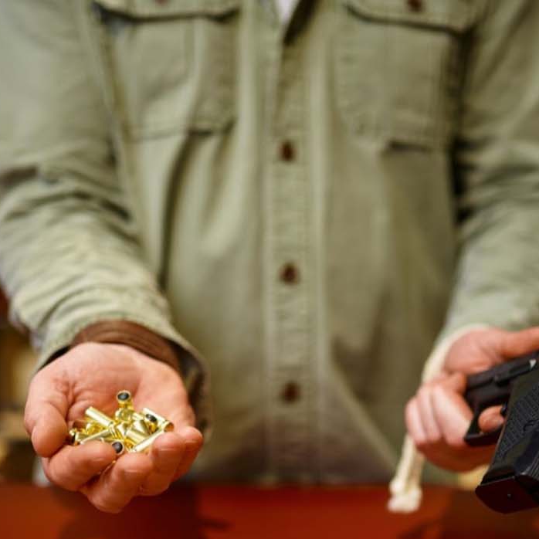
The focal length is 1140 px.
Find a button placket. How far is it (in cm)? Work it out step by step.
Pixel: (289, 277)
Endpoints: (286, 44), (289, 479)
Span in pixels = √((289 - 286)² + (479 - 44)²) = 435 px
Physical span ≈ 41.0 cm
Distance = focal length × physical span / span in pixels = 1140 × 41.0 / 435 = 107.4 cm
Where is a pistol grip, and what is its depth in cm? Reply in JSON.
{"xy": [533, 446], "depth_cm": 67.7}
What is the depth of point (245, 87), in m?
1.053
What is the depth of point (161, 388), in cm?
82.3
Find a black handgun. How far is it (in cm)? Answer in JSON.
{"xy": [537, 417], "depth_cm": 70.0}
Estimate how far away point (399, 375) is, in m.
1.125
